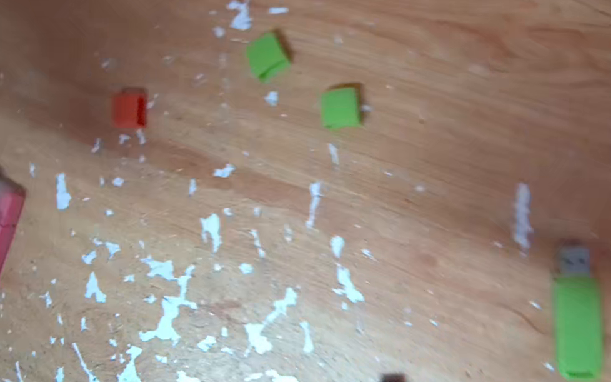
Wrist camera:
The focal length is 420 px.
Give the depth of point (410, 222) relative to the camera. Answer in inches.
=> 8.0in
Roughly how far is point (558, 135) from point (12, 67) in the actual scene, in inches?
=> 12.4in
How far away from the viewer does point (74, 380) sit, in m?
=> 0.262m
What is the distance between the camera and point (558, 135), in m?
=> 0.182m
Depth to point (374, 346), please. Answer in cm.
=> 20.4cm
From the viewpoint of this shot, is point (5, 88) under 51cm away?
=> yes
